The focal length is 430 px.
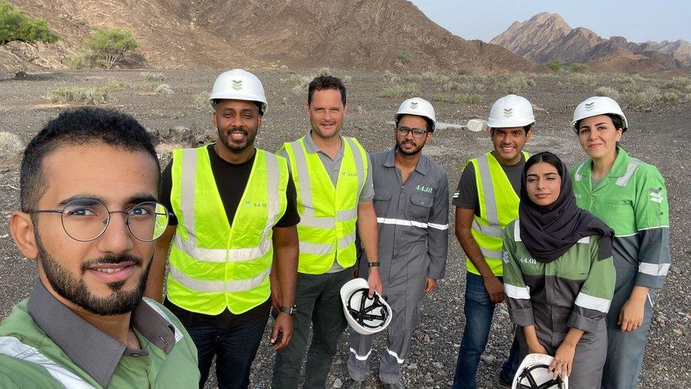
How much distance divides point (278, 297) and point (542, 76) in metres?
43.1

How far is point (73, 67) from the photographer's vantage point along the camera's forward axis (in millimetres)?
34969

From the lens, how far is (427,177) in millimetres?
3270

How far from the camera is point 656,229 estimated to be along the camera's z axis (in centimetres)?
246

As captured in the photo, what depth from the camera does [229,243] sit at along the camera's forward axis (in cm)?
237

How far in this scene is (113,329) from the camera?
121cm

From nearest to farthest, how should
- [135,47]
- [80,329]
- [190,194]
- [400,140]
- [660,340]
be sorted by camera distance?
[80,329], [190,194], [400,140], [660,340], [135,47]

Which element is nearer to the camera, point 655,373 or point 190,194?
point 190,194

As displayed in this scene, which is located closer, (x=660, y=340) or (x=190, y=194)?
(x=190, y=194)

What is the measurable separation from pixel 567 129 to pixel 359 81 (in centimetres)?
2034

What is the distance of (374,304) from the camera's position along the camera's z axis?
3.23 m

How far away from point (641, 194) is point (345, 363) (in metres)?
2.54

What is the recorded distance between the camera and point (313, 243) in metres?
2.97

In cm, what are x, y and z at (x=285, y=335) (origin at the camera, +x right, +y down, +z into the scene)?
(-38, 90, 278)

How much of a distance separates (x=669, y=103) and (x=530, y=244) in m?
24.2

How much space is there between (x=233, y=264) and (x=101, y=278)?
4.25 ft

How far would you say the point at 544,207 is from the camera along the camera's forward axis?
2.48 metres

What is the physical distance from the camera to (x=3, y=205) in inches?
258

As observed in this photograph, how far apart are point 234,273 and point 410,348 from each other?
2145 millimetres

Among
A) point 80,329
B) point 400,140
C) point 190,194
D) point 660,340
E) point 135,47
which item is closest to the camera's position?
point 80,329

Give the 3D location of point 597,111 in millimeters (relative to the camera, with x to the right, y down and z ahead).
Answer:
(1583, -519, 2727)

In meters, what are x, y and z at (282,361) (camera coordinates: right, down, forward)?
(-0.43, 1.14, 2.98)

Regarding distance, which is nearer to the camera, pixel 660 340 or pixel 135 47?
pixel 660 340
